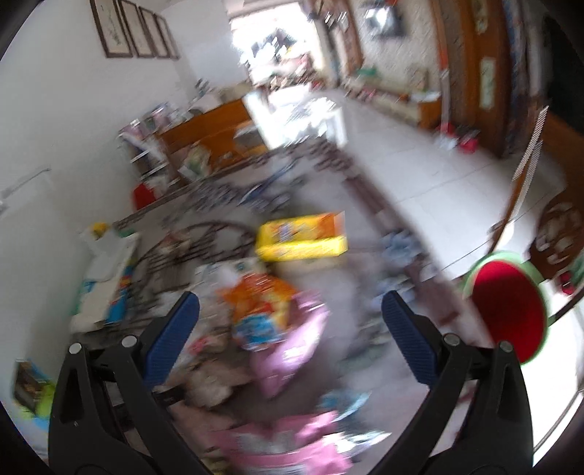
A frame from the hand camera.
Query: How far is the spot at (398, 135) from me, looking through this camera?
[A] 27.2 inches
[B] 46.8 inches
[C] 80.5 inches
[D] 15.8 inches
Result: C
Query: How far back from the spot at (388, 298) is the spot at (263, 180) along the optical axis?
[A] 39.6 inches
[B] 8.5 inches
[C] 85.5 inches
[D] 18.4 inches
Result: D
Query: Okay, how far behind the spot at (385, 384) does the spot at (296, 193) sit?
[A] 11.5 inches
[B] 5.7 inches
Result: A
